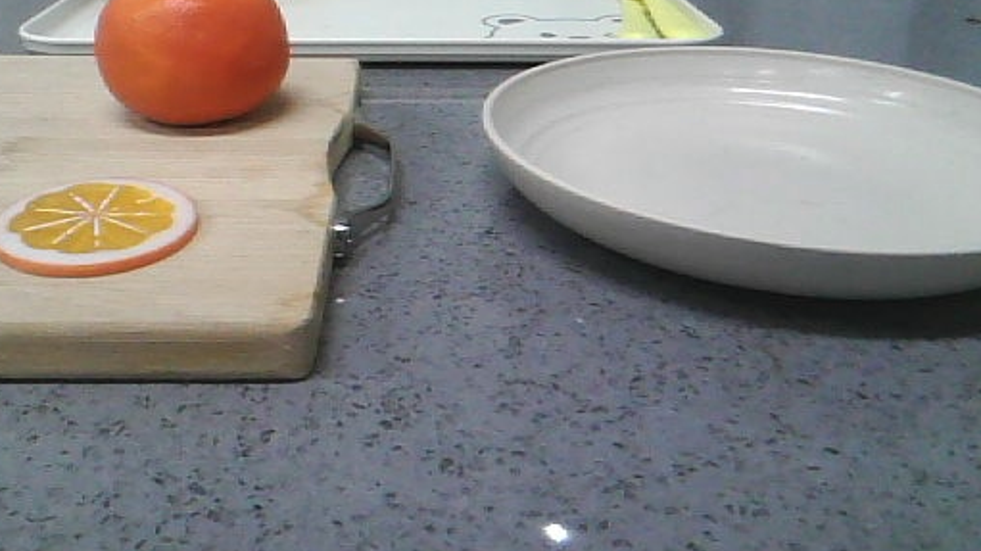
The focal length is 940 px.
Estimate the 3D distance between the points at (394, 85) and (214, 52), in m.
0.173
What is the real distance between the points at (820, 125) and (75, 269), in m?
0.303
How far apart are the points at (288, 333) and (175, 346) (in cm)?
2.7
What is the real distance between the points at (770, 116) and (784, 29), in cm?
48.7
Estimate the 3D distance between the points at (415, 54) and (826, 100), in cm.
19.5
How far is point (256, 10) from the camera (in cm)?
34.6
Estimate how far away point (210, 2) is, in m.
0.334
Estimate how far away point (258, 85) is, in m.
0.348
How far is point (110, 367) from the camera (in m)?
0.232
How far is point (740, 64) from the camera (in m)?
0.414
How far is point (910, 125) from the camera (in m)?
0.373
